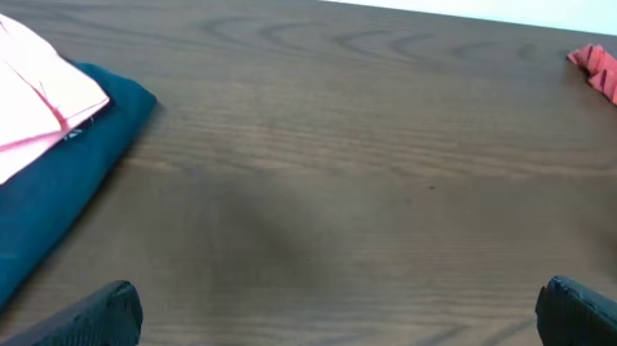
[request] Which is farther away in this picture, the point at (260, 266) or the point at (511, 44)? Reply in plain English.
[reply] The more distant is the point at (511, 44).
[request] What's the range from the camera to the point at (93, 100), in m? Roughly is fine. Reply in plain English.
[reply] Roughly 0.37 metres.
[request] Is the distance from the camera to the point at (547, 97) greater than the distance to the point at (320, 270)? Reply YES or NO.
[reply] YES
